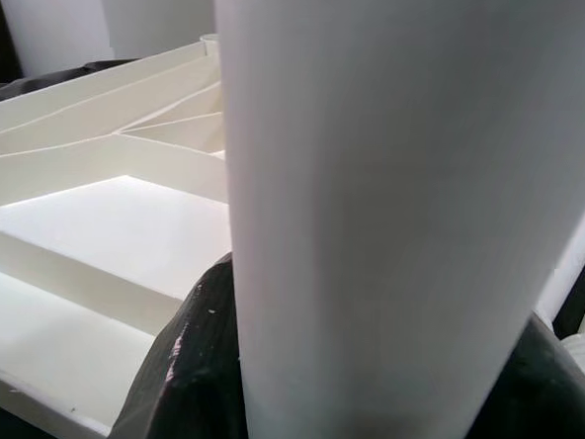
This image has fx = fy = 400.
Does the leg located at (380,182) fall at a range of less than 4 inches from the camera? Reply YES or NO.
YES.
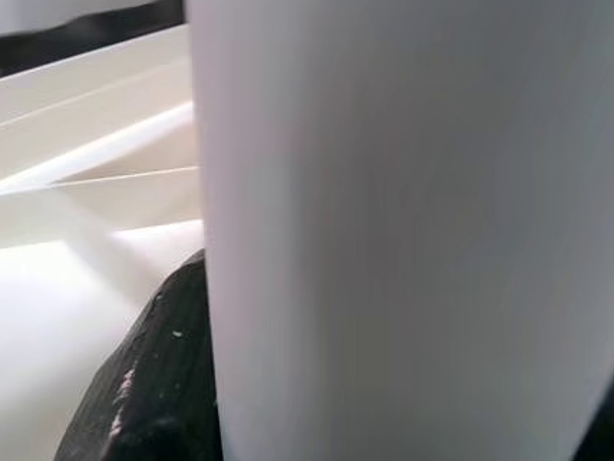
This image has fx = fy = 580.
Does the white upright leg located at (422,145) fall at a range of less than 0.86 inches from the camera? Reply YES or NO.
NO.
